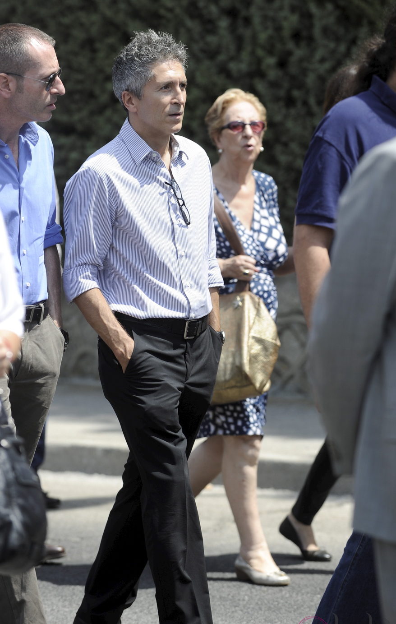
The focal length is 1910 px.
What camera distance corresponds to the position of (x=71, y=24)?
19.8 m

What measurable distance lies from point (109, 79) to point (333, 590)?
14.7 metres

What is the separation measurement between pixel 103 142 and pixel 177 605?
13815mm

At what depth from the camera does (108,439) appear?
47.0 feet

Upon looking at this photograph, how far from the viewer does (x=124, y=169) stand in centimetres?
681

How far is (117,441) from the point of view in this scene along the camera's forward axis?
46.5 ft

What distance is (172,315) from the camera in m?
6.71

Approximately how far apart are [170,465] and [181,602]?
0.47 metres

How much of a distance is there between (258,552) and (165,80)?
2.68 meters

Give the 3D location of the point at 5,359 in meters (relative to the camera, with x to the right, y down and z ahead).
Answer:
(-0.45, 0.11, 4.47)

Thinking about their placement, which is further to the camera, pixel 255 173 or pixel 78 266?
pixel 255 173

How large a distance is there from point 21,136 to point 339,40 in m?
11.4

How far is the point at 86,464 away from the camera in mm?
13864

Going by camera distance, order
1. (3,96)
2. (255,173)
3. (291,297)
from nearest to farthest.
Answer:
(3,96) < (255,173) < (291,297)

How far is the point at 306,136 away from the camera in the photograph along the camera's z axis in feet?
59.8

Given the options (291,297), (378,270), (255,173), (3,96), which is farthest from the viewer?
(291,297)

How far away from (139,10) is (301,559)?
35.1 feet

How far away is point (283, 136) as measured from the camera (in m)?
18.4

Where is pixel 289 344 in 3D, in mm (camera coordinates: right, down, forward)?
(844, 304, 17688)

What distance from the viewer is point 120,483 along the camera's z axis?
13.2 m

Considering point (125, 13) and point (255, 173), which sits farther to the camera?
point (125, 13)

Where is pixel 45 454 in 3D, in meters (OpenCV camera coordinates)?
(-1.11, 1.03, 13.90)
